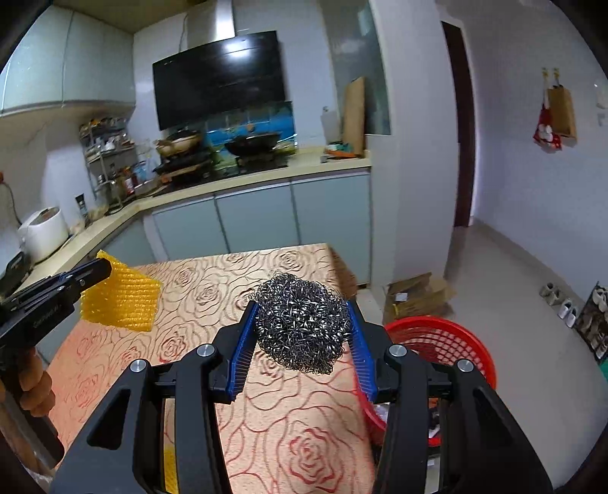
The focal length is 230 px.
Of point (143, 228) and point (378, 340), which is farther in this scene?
point (143, 228)

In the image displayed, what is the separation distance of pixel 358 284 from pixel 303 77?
1.380 m

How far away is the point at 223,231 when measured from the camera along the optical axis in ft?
3.618

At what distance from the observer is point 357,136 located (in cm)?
99.3

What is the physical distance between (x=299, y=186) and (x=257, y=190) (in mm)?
195

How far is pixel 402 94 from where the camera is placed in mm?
643

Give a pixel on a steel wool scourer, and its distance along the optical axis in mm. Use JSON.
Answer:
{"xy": [301, 323], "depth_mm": 97}

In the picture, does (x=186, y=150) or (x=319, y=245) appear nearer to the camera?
(x=319, y=245)

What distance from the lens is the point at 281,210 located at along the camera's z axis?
1088 mm

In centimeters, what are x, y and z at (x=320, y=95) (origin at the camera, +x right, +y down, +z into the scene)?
(12.0, -101.8, 130.0)

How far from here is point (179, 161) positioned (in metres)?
1.050

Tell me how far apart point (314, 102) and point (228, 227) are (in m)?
0.995

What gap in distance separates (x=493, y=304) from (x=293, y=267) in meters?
1.337

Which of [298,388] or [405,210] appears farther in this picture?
[405,210]

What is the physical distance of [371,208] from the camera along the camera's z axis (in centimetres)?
112.8

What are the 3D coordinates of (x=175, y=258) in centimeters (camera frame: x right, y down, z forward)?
(-68.5, 5.1, 114.0)

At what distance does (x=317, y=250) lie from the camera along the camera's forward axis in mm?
544

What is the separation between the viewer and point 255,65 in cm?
108.0
